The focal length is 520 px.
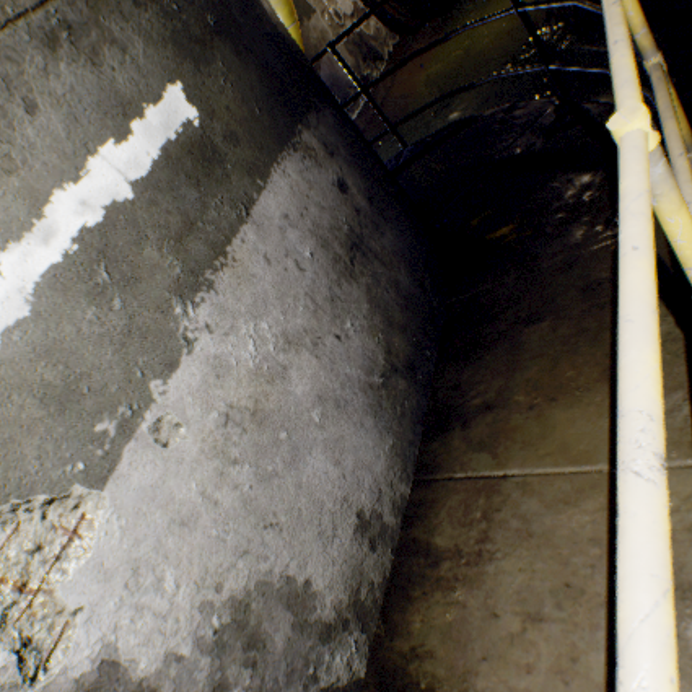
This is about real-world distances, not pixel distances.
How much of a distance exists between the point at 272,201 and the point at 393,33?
10.2 metres

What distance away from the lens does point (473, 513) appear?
2.16 metres

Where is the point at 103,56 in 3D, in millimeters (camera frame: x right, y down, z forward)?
(-811, -971, 1728)

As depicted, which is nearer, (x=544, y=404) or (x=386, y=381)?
(x=544, y=404)

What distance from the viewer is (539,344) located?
8.16 feet

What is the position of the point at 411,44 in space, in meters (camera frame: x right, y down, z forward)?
(1.36, -6.29, 10.75)

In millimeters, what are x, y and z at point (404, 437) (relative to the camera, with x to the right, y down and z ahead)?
(285, 440, 2531)

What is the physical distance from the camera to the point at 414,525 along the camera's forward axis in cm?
232

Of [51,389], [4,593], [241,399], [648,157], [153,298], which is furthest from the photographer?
[241,399]

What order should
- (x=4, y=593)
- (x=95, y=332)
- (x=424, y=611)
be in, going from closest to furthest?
(x=4, y=593) → (x=95, y=332) → (x=424, y=611)

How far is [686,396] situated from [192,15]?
2412 mm

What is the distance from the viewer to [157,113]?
6.13ft

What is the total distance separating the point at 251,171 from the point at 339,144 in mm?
804

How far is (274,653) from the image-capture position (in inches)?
69.9

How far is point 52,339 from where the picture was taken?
1.45 metres

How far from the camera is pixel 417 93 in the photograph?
30.2ft

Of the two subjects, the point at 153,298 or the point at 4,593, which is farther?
the point at 153,298

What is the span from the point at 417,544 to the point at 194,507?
3.38ft

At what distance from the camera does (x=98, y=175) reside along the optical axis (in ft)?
5.35

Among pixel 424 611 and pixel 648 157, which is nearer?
pixel 648 157

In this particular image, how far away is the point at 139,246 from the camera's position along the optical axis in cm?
169

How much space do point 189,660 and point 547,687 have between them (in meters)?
1.08

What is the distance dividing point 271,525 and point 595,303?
174cm
